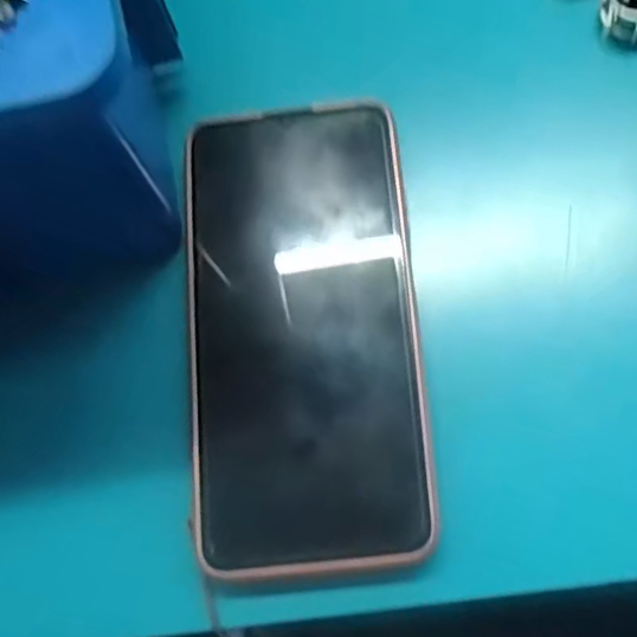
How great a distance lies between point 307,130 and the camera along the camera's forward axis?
277 mm

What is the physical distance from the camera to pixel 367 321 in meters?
0.243

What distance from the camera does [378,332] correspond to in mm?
241

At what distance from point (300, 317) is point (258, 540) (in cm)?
7.6

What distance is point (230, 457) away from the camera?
0.235m

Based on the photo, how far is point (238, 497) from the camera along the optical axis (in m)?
0.229

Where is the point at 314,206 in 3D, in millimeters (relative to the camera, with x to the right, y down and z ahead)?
(0, -38, 262)

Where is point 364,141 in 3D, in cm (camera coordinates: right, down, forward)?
(1.9, -6.2, 26.9)

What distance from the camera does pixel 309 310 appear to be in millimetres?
249

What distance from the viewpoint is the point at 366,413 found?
0.762ft

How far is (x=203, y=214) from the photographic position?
0.894 feet

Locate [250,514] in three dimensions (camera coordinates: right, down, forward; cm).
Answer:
(-2.1, 6.5, 22.7)

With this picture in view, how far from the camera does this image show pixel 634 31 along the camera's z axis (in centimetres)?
27.7
